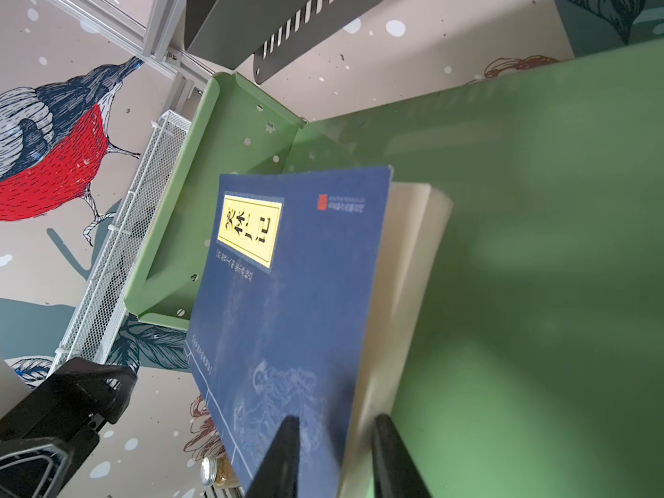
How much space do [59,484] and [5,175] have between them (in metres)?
0.505

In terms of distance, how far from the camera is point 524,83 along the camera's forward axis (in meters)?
0.135

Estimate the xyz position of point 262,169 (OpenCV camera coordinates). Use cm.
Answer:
(-6.4, -6.9, 29.5)

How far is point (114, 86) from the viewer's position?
1.853 ft

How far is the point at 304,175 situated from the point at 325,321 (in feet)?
0.199

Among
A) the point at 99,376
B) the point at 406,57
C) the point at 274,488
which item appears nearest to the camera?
the point at 274,488

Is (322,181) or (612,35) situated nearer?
(322,181)

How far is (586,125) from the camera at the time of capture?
0.111 meters

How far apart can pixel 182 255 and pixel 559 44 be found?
40.6 centimetres

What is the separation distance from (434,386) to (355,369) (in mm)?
47

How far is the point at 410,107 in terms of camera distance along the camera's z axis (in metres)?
0.187

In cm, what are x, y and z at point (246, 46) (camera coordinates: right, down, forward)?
(-5.8, -12.8, 21.5)

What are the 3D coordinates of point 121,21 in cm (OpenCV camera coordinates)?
(-35.1, -35.5, 53.3)

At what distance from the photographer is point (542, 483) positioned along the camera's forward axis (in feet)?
0.303

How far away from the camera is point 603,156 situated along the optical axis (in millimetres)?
104

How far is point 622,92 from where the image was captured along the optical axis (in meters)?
0.106

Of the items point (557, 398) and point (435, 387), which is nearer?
point (557, 398)

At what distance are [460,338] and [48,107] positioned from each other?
695mm

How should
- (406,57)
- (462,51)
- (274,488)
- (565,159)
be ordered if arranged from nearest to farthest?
1. (274,488)
2. (565,159)
3. (462,51)
4. (406,57)

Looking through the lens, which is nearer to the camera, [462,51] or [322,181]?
[322,181]

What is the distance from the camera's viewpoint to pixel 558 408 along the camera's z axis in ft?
0.312

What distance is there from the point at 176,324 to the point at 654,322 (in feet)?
0.935

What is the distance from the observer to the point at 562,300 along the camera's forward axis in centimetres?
10.2
